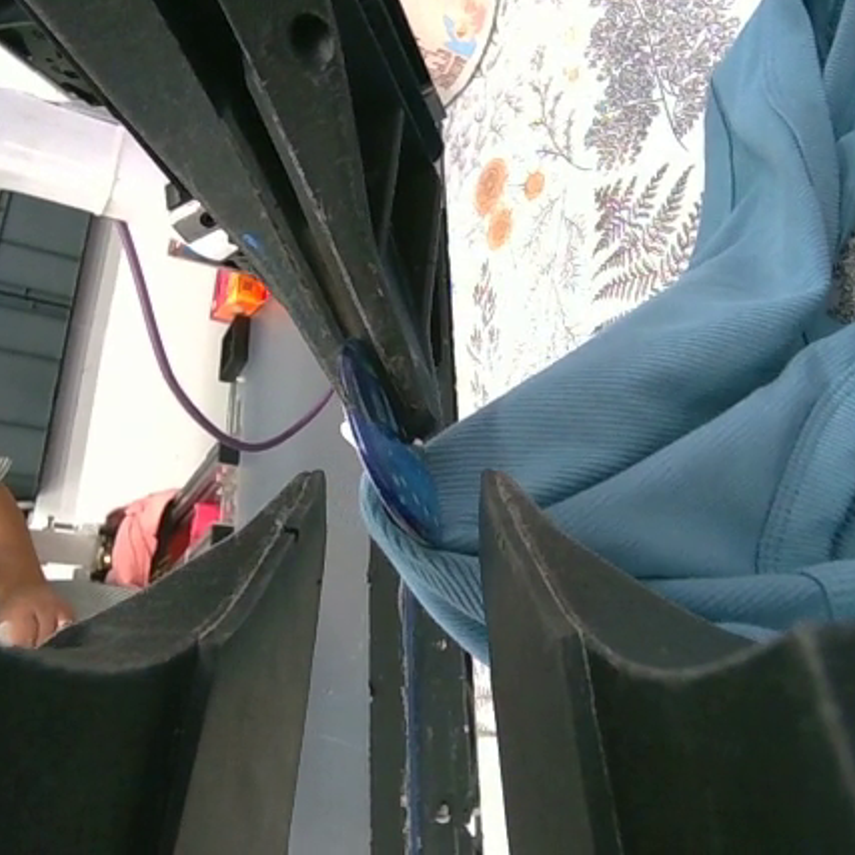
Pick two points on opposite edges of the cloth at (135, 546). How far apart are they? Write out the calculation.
Actual size: about 13.9 cm
Opposite edges: (123, 586), (152, 494)
Size in the image = sqrt((152 - 123)^2 + (586 - 494)^2) = 96 px
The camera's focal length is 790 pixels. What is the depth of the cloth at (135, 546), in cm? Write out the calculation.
Depth = focal length * actual size / size in the image = 790 * 13.9 / 96 = 114.4 cm
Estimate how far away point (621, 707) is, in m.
0.051
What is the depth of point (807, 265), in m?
0.253
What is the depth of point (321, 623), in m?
0.644
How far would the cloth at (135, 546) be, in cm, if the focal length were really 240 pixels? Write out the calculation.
Depth = focal length * actual size / size in the image = 240 * 13.9 / 96 = 34.8 cm
